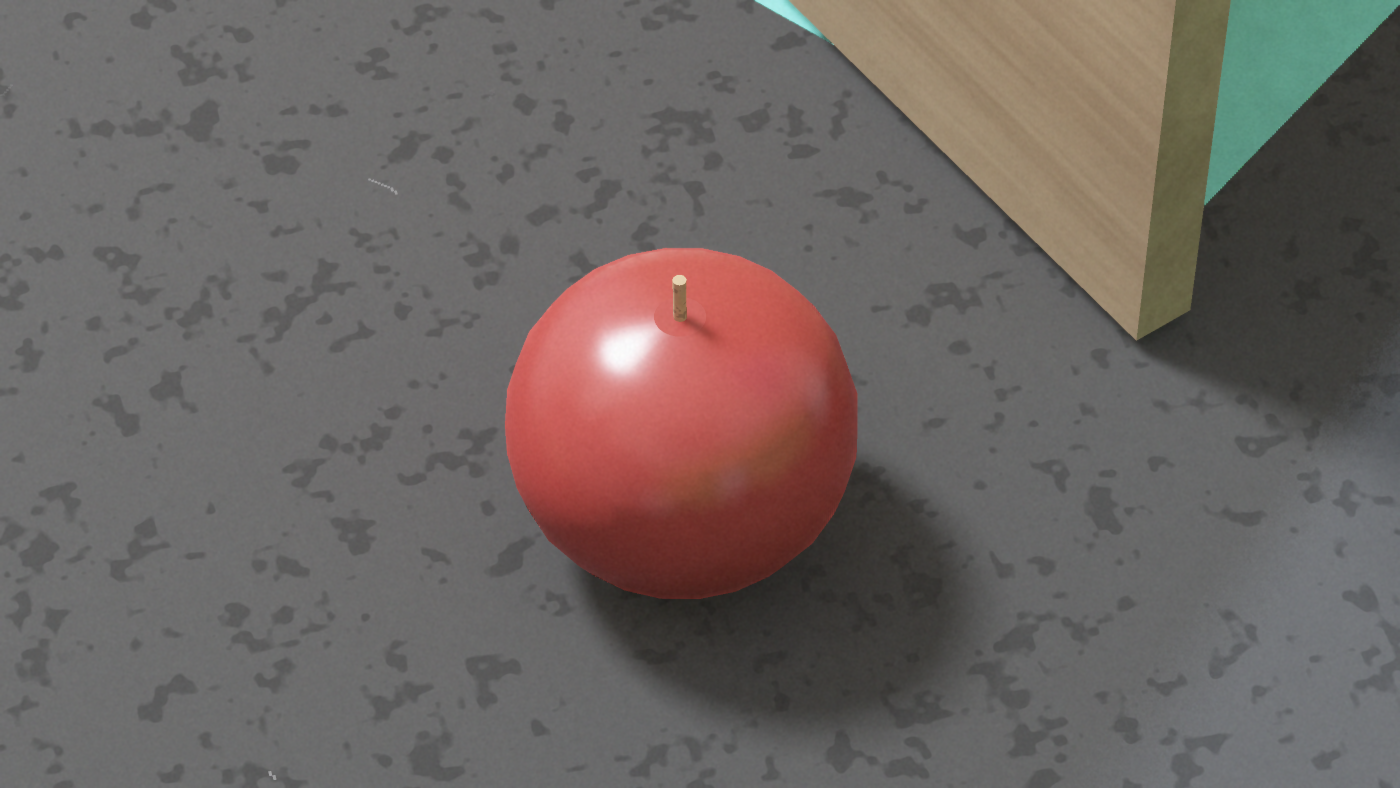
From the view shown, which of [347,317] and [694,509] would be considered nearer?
[694,509]

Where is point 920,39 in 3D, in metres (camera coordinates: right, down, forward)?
(0.045, -0.073, 0.833)

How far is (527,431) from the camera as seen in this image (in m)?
0.75

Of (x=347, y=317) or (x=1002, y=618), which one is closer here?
(x=1002, y=618)

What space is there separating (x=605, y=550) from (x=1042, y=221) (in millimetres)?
133

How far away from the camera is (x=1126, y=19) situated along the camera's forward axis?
75.9cm

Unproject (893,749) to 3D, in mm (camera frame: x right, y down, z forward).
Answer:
(36, 66, 756)

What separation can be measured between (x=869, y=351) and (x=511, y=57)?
11.2cm

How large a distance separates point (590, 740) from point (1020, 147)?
0.508 feet

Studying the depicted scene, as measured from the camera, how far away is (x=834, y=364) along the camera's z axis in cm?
75.4

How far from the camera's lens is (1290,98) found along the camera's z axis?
0.86 meters

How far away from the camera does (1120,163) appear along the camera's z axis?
2.580 feet

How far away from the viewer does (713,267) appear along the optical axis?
0.75 metres

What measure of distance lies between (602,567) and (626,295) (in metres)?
0.05

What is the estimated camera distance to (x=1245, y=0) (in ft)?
2.89

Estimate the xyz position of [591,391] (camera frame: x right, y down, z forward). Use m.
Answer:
(-0.020, 0.000, 0.739)

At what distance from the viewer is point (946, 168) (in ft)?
2.79

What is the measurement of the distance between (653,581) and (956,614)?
63 millimetres

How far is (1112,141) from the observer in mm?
785

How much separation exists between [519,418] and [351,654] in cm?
5.9
